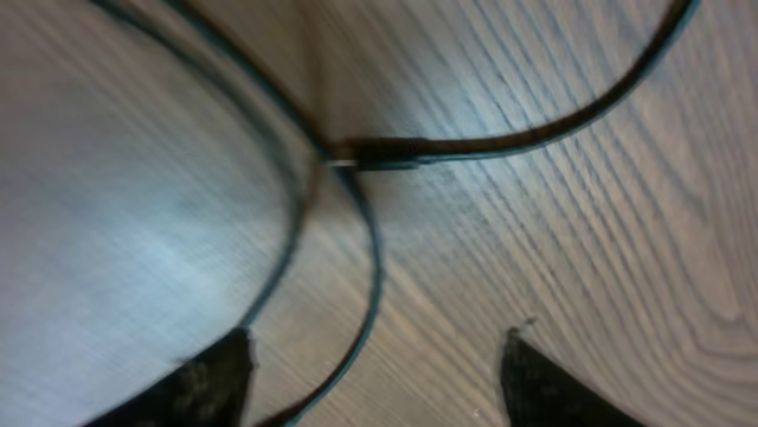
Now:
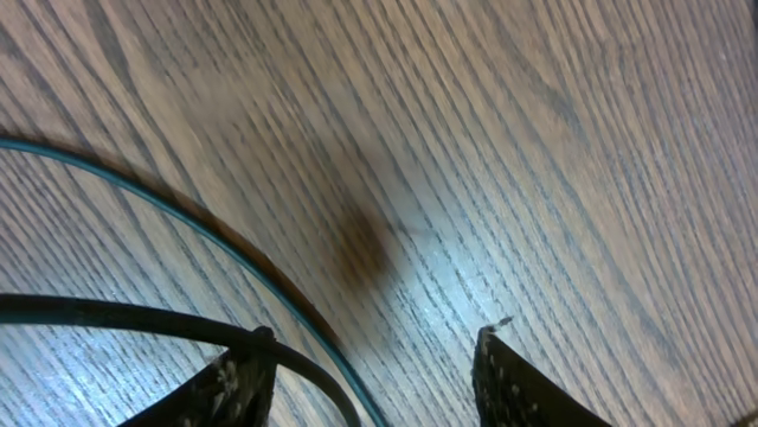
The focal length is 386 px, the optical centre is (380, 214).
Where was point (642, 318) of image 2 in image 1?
[621, 23]
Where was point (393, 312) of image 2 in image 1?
[316, 34]
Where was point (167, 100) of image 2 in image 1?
out of view
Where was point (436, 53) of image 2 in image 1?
out of view
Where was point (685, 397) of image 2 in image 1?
[665, 121]
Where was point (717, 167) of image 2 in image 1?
out of view
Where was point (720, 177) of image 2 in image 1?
out of view
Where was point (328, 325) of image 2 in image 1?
[245, 55]
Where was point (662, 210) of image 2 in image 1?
out of view
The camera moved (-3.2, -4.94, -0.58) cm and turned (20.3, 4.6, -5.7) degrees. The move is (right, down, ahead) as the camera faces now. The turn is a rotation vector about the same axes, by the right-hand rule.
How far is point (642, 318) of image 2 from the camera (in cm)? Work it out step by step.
Match in image 1: (621, 23)
Lens distortion: small
With the camera's turn undone = (621, 23) rotated by (-20.3, -4.6, 5.7) degrees = (570, 197)
Shift in y = 197 - 318 = -121 px
Pixels from centre = 197 - 214 = -17 px
Depth = (focal length * move down - pixels from centre * move ahead) / shift = (386 * (-4.94) - (-17) * (-0.58)) / (-121) = (-1906.84 - 9.86) / (-121) = -1916.7 / (-121) = 15.8 cm
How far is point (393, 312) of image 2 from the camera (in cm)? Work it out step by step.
Match in image 1: (316, 34)
Lens distortion: small
With the camera's turn undone = (316, 34) rotated by (-20.3, -4.6, 5.7) degrees = (301, 174)
Shift in y = 174 - 312 = -138 px
Pixels from centre = 174 - 214 = -40 px
Depth = (focal length * move down - pixels from centre * move ahead) / shift = (386 * (-4.94) - (-40) * (-0.58)) / (-138) = (-1906.84 - 23.2) / (-138) = -1930.04 / (-138) = 14.0 cm
